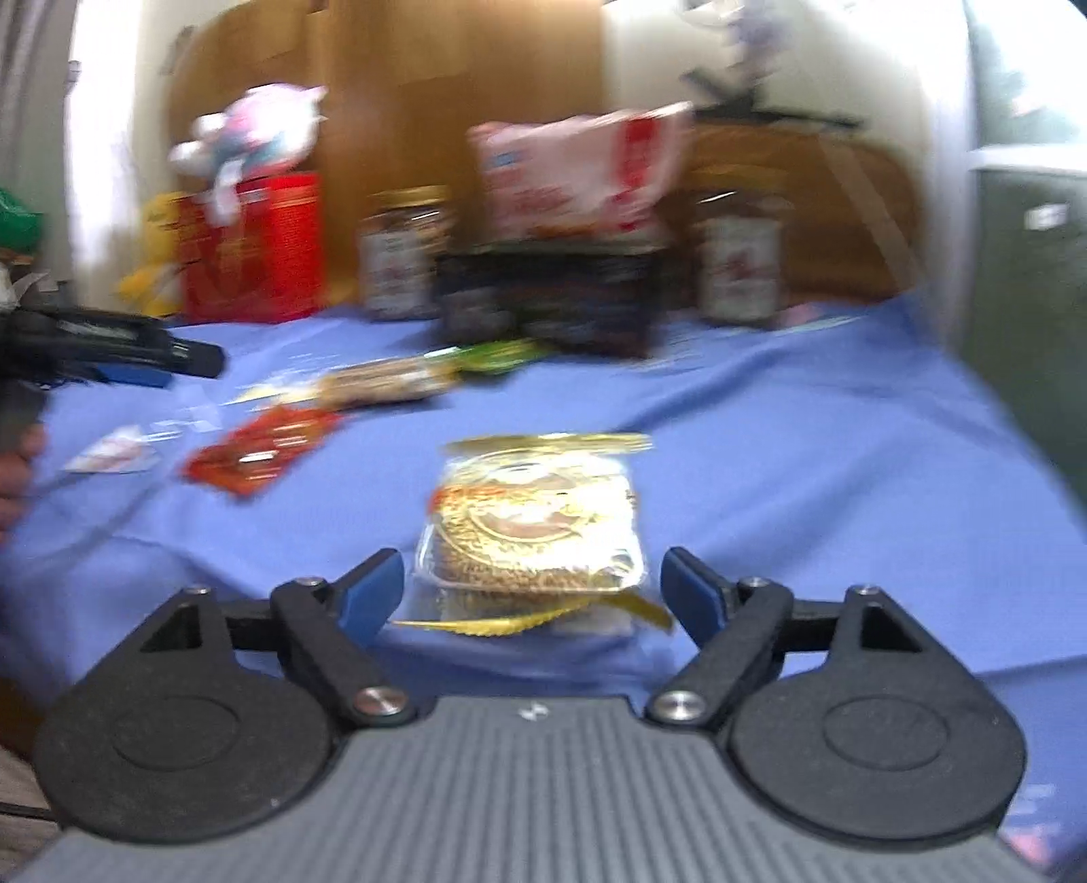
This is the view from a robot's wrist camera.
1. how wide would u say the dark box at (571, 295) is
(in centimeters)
approximately 8.3 centimeters
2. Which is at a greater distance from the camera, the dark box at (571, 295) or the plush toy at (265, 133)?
the plush toy
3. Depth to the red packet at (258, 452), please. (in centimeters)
approximately 25.1 centimeters
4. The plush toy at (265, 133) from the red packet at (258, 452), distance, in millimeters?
approximately 460 millimeters
